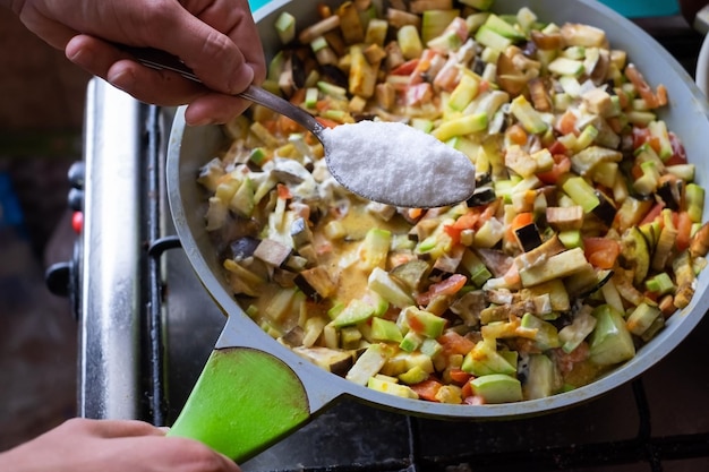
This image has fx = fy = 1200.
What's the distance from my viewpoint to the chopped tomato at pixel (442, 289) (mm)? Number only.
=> 509
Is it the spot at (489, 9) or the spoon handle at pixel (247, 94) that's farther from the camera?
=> spot at (489, 9)
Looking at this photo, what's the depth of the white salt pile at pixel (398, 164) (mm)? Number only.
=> 499
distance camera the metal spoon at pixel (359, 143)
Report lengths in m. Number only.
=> 0.504
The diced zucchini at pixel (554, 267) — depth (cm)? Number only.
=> 50.1
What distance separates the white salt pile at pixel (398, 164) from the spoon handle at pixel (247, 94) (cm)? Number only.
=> 6.9
